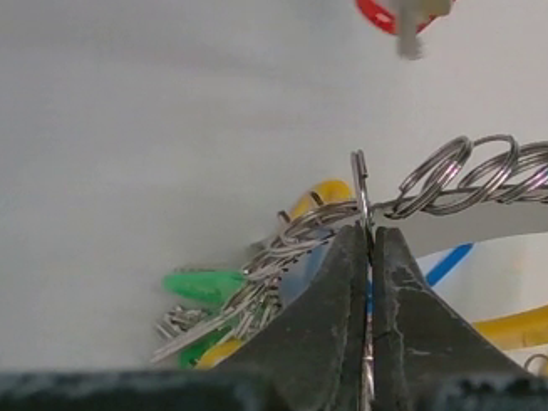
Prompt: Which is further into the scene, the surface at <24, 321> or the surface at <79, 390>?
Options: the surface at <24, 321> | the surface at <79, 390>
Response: the surface at <24, 321>

